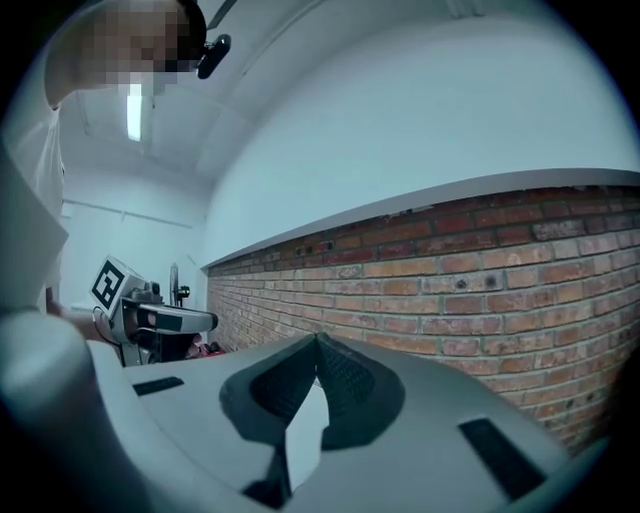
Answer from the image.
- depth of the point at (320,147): 56 centimetres
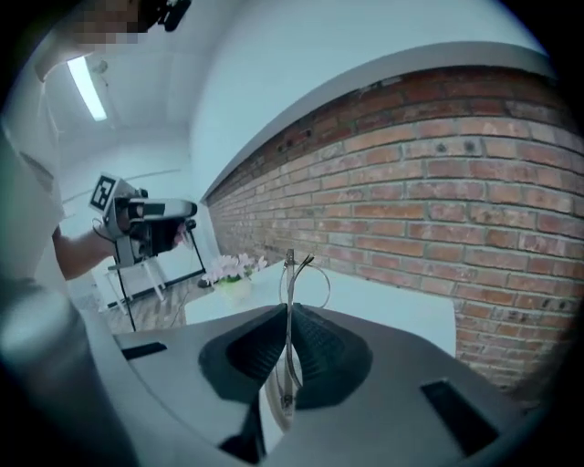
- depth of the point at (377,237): 43 centimetres
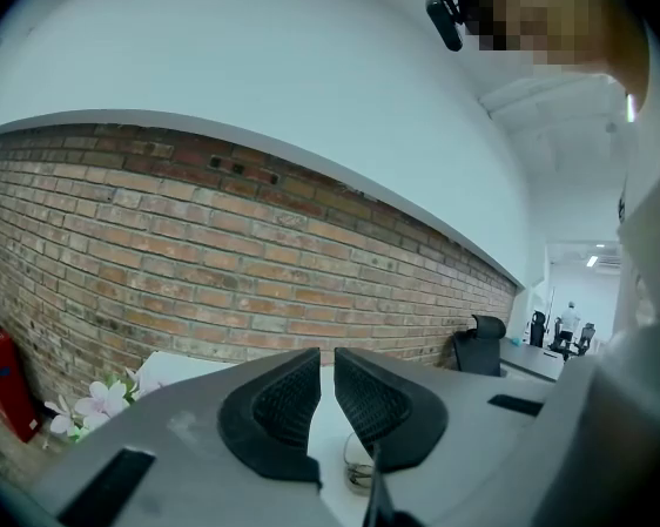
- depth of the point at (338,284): 64 centimetres
